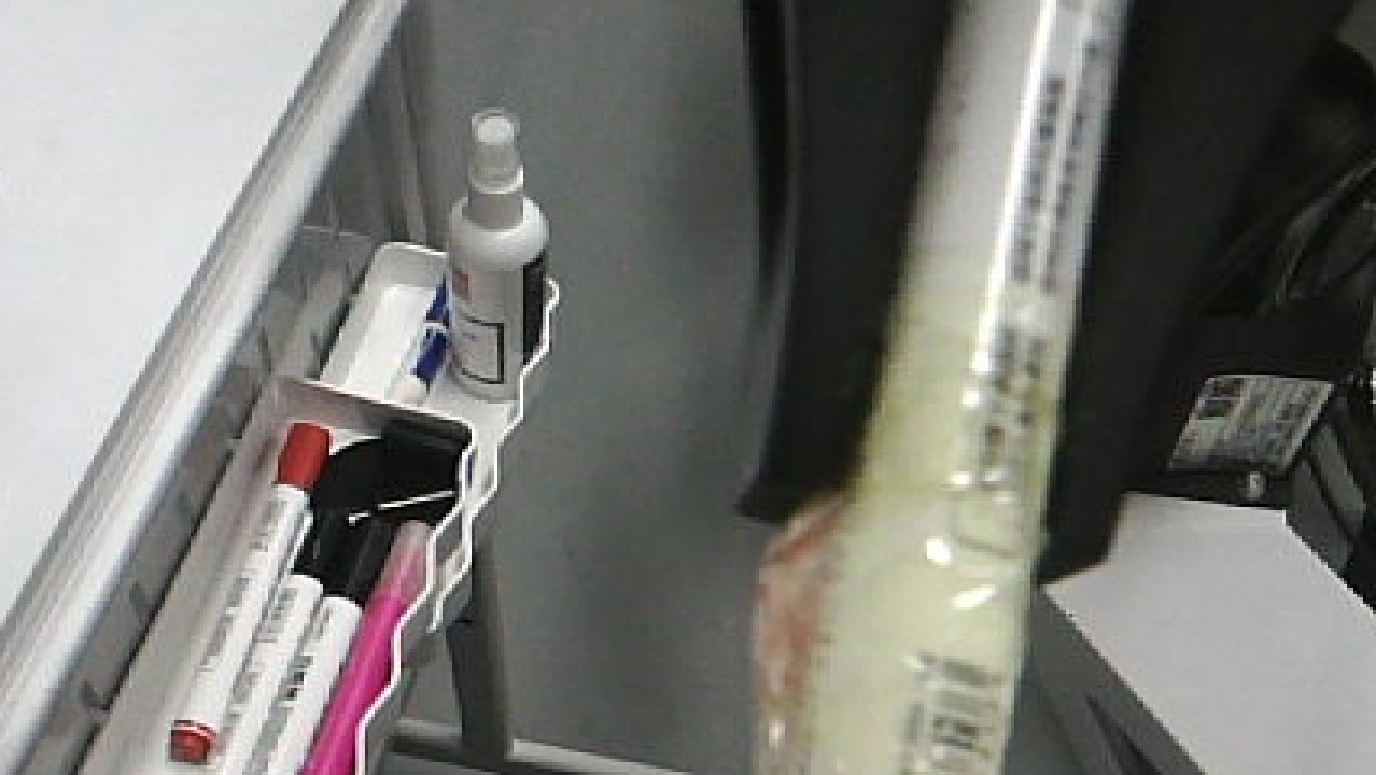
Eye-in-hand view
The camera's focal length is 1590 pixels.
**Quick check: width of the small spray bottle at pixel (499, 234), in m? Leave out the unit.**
0.039

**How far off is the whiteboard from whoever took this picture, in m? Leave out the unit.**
0.438

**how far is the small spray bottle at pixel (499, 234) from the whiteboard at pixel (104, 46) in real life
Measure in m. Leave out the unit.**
0.213

